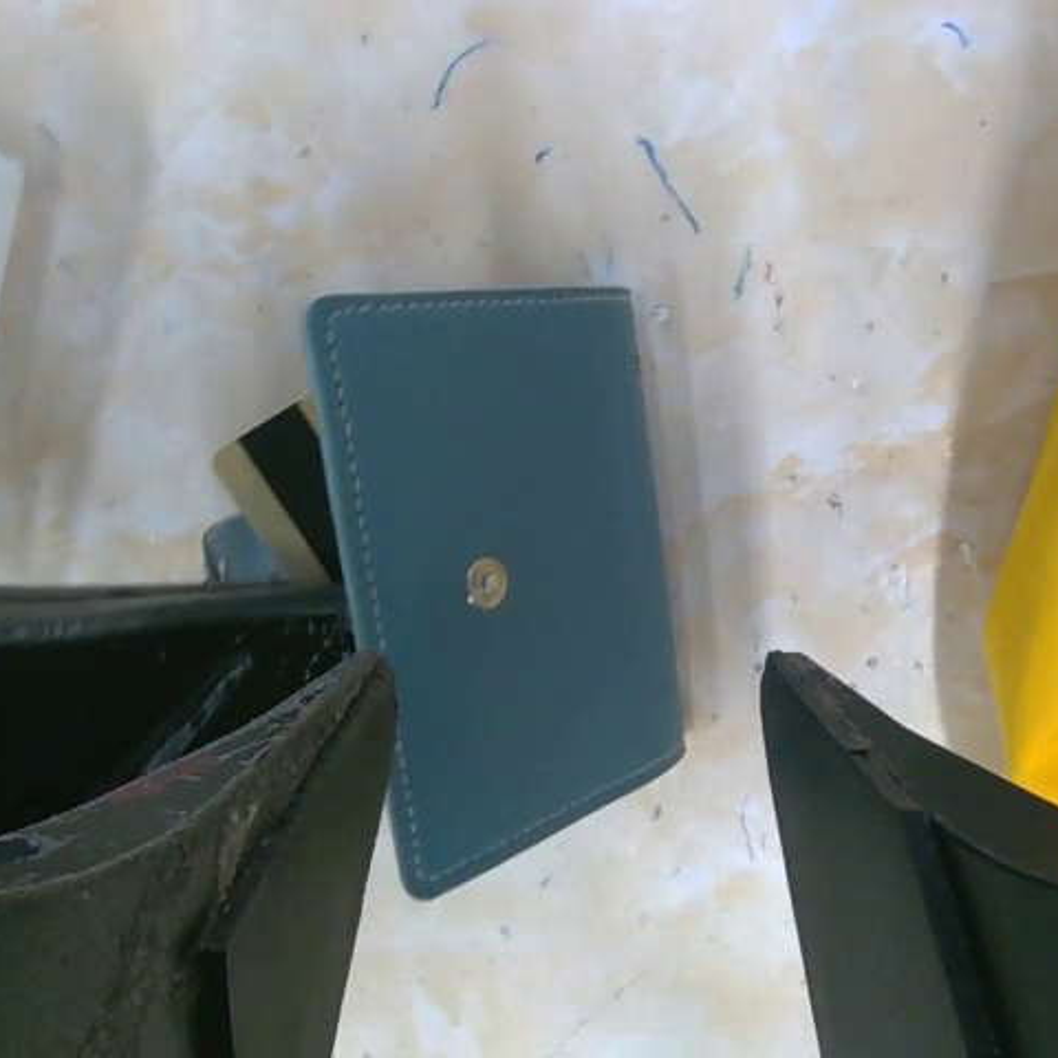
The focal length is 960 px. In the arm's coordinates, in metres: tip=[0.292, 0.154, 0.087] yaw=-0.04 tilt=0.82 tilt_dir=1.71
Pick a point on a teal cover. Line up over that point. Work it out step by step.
Teal cover: pixel (479, 402)
Spot straight below the gripper: (621, 626)
Error right in the picture ~ -0.023 m
Error up in the picture ~ 0.043 m
Picture right, in the arm's axes = (cos(yaw), sin(yaw)) = (cos(-0.04), sin(-0.04)) = (0.999, -0.040)
Picture up, in the arm's axes = (-sin(yaw), cos(yaw)) = (0.040, 0.999)
Move = error right * picture right + error up * picture up = -0.023 * (0.999, -0.040) + 0.043 * (0.040, 0.999) = (-0.021, 0.044) m
Goal = tip + move = (0.292, 0.154) + (-0.021, 0.044) = (0.271, 0.198) m
Length of the move = sqrt((-0.021)**2 + 0.044**2) = 0.049 m
Lined up before the move (within 0.02 m)? 0.049 >= 0.02, so no
